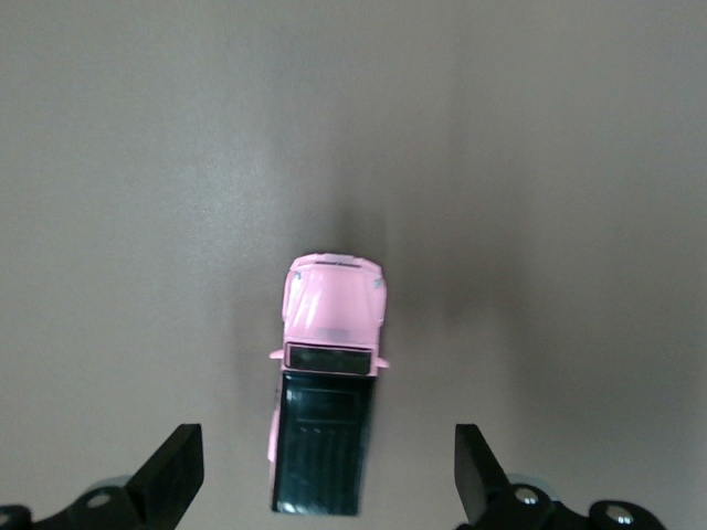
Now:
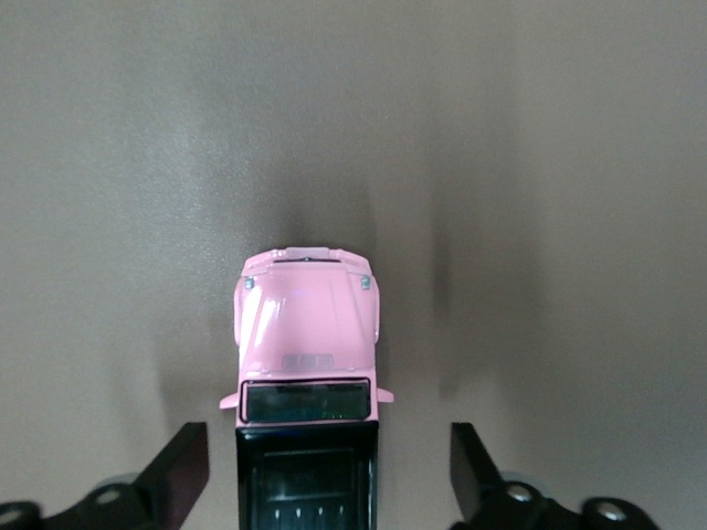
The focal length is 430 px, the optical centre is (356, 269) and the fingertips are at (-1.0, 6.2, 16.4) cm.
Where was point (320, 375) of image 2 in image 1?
[339, 344]
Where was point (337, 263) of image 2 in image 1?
[358, 268]
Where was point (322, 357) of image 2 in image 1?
[341, 331]
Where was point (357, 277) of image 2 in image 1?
[371, 279]
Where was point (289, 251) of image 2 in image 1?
[326, 256]
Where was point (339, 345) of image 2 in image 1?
[354, 325]
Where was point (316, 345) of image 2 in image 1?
[338, 323]
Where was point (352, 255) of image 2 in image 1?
[370, 262]
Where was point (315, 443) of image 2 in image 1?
[332, 386]
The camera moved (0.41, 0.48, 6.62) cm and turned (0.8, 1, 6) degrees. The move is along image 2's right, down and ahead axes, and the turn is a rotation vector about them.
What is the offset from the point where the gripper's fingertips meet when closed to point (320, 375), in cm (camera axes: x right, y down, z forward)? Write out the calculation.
Same point in image 1: (339, 344)
Lens distortion: small
Corrected for the turn = (339, 344) rotated by (-0.8, -1, -6) degrees = (340, 352)
Shift in y = 352 - 375 = -23 px
Pixels from centre = 352 - 269 = 83 px
Depth = (focal length × move down - pixels from centre × move ahead) / shift = (430 × 0.48 - 83 × 6.62) / (-23) = (206.4 - 549.46) / (-23) = -343.06 / (-23) = 14.9 cm
Right of the camera = (x - centre x) × depth / focal length = (320 - 356) × 14.9 / 430 = -1.2 cm
Down from the camera = (y - centre y) × depth / focal length = (375 - 269) × 14.9 / 430 = 3.7 cm
Offset = (right, down, depth) - fingertips = (-1.2, 3.7, 14.9) - (-1.0, 6.2, 16.4) = (-0.2, -2.5, -1.5) cm
Is that point where the fingertips would close? no
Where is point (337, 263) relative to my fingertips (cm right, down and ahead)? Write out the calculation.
Same point in image 1: (358, 268)
Lens distortion: small
Corrected for the turn = (358, 268) rotated by (-0.8, -1, -6) degrees = (351, 274)
Shift in x = 351 - 337 = 14 px
Pixels from centre = 351 - 356 = -5 px
Depth = (focal length × move right - pixels from centre × move ahead) / shift = (430 × 0.41 - (-5) × 6.62) / 14 = (176.3 - (-33.1)) / 14 = 209.4 / 14 = 15.0 cm
Right of the camera = (x - centre x) × depth / focal length = (337 - 356) × 15.0 / 430 = -0.7 cm
Down from the camera = (y - centre y) × depth / focal length = (263 - 269) × 15.0 / 430 = -0.2 cm
Offset = (right, down, depth) - fingertips = (-0.7, -0.2, 15.0) - (-1.0, 6.2, 16.4) = (0.3, -6.4, -1.4) cm
Is that point where the fingertips would close? no
